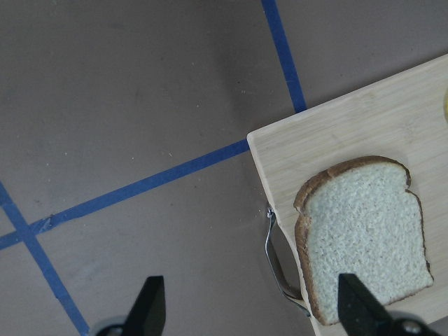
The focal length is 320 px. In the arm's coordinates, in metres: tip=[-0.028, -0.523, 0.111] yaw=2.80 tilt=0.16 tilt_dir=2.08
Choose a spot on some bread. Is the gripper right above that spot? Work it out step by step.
Bread: pixel (360, 223)
Where the gripper would land: (224, 212)
Gap right in the picture ≈ 0.108 m
Gap up in the picture ≈ -0.008 m
Picture right, in the arm's axes = (cos(yaw), sin(yaw)) = (cos(2.80), sin(2.80)) = (-0.942, 0.335)
Picture up, in the arm's axes = (-sin(yaw), cos(yaw)) = (-0.335, -0.942)
Move = gap right · picture right + gap up · picture up = 0.108 · (-0.942, 0.335) + (-0.008) · (-0.335, -0.942) = (-0.099, 0.044) m
Target = tip + move = (-0.028, -0.523) + (-0.099, 0.044) = (-0.127, -0.479) m
Distance to move = √((-0.099)² + 0.044²) = 0.108 m
Lined up (within 0.02 m)? 0.108 ≥ 0.02, so no
